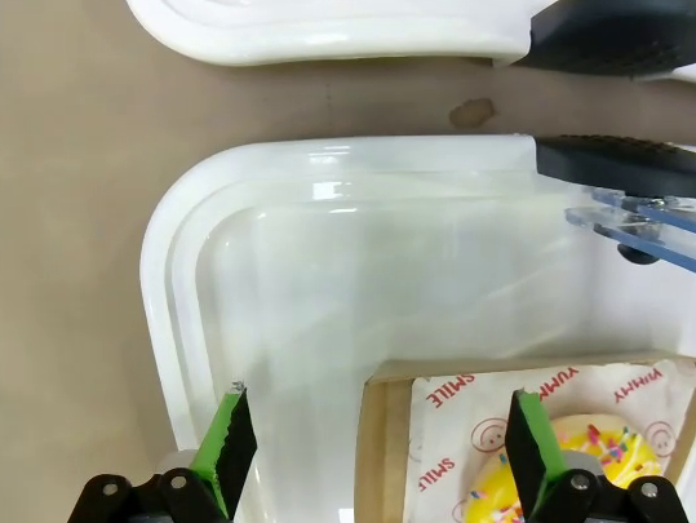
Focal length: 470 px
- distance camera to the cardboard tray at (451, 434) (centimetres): 17.9
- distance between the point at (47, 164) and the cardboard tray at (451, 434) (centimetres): 19.7
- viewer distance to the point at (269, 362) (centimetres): 17.0
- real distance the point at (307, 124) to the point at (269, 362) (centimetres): 8.7
